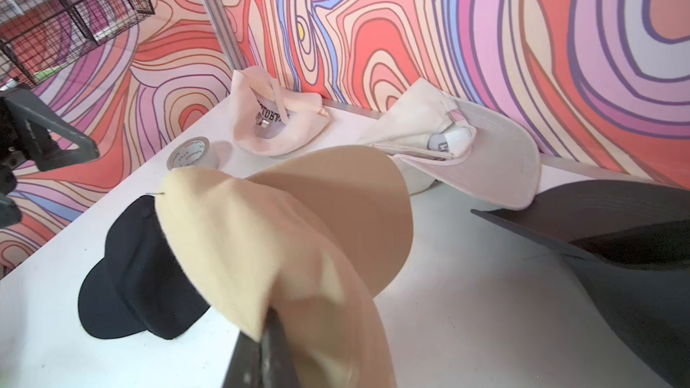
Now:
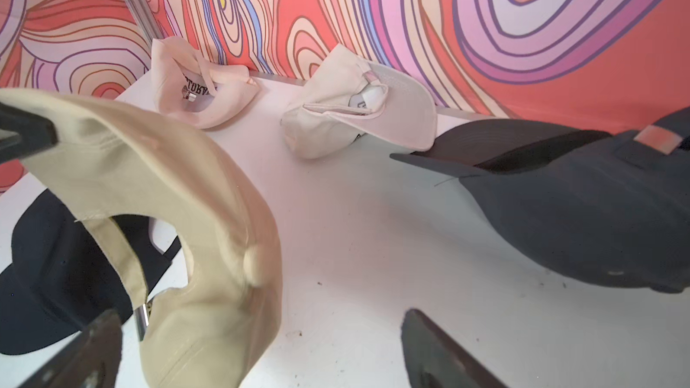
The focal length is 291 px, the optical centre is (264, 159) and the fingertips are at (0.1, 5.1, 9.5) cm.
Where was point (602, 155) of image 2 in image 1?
out of view
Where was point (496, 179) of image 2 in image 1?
[611, 270]
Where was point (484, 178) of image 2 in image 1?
[594, 264]
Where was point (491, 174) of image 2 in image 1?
[604, 263]
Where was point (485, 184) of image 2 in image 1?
[594, 271]
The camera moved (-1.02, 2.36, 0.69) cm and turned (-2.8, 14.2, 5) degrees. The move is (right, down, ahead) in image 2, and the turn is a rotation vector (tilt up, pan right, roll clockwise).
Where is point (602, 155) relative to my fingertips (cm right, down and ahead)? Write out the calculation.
Match in image 1: out of view, so can't triangulate
Depth ≈ 20.6 cm
Right of the camera = (x - centre x) × depth / focal length = (602 - 264) × 20.6 / 291 = 23.9 cm
Down from the camera = (y - centre y) × depth / focal length = (155 - 159) × 20.6 / 291 = -0.3 cm
From the fingertips = (right, down, depth) - fingertips = (23.9, -0.3, 20.6) - (0.1, 5.1, 9.5) = (23.8, -5.4, 11.1) cm
Would the fingertips close on that exact spot? no
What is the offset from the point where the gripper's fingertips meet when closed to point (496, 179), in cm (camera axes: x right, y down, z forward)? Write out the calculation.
Match in image 1: (611, 270)
Lens distortion: small, but non-square pixels can throw off triangulation
Depth ≈ 22.6 cm
Right of the camera ≈ 18.1 cm
Down from the camera ≈ 1.4 cm
From the fingertips = (right, down, depth) - fingertips = (18.1, 1.4, 22.6) - (0.1, 5.1, 9.5) = (18.0, -3.7, 13.1) cm
Would the fingertips close on that exact spot? no
